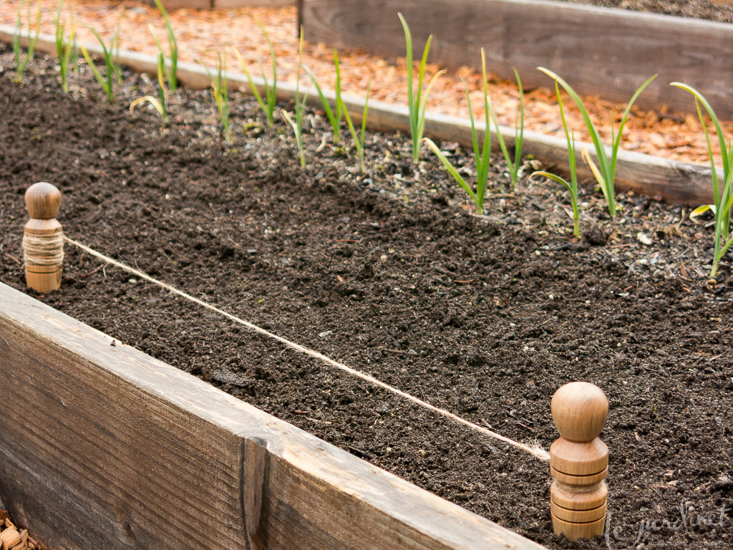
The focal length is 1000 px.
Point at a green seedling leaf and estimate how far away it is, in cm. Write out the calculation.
Pixel: (416, 93)
Edges: (401, 13), (418, 159)
Size in the image = √((418 - 401)² + (159 - 13)²) = 147 px
True size ≈ 17.6 cm
Distance = focal length × true size / size in the image = 1000 × 17.6 / 147 = 119.7 cm
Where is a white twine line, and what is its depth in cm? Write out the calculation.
Pixel: (321, 356)
Edges: (64, 239), (547, 459)
Size in the image = √((547 - 64)² + (459 - 239)²) = 531 px
True size ≈ 43.5 cm
Distance = focal length × true size / size in the image = 1000 × 43.5 / 531 = 81.9 cm
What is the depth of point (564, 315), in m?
0.995
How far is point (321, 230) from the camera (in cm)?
115.0
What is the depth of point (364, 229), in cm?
114.5
